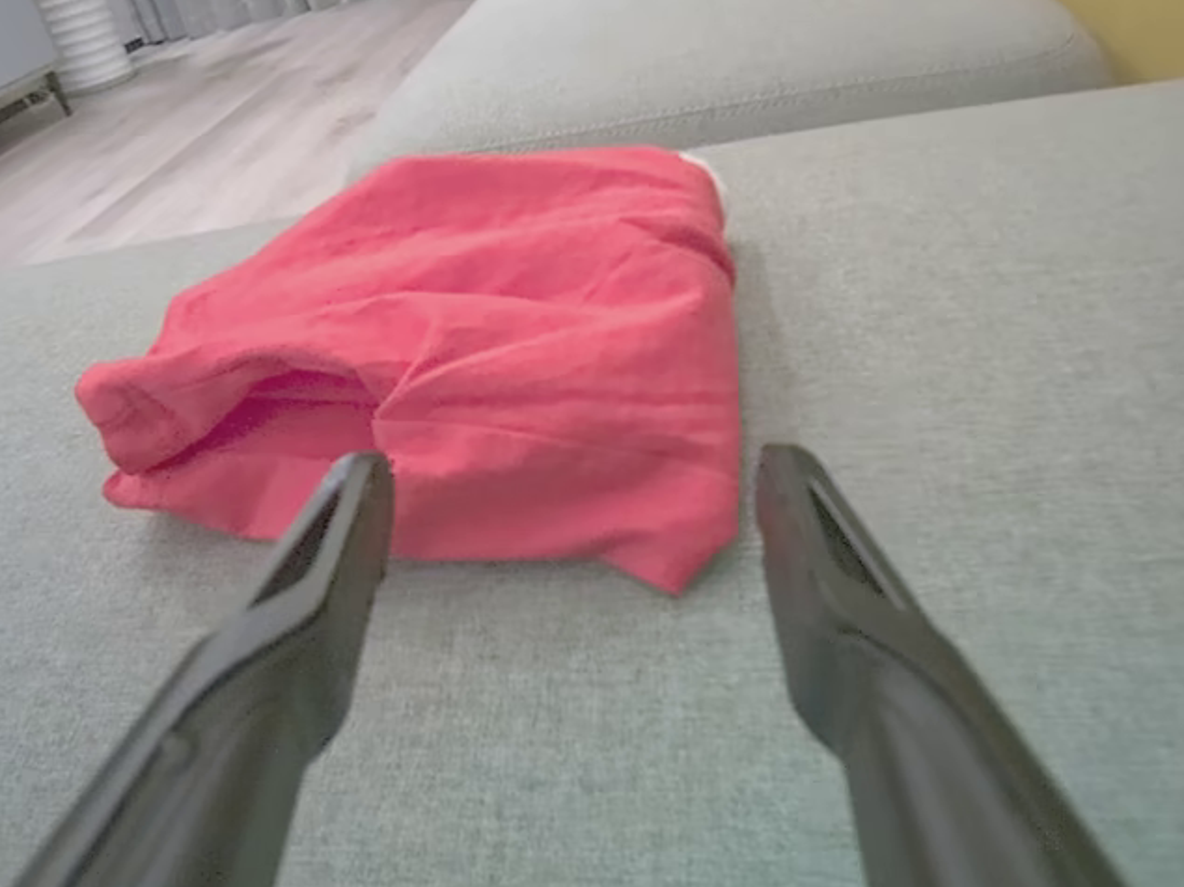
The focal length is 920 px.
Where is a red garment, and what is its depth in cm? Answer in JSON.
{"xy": [472, 327], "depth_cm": 20.9}
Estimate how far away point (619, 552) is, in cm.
20.2
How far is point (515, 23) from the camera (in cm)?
84.0
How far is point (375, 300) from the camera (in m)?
0.219
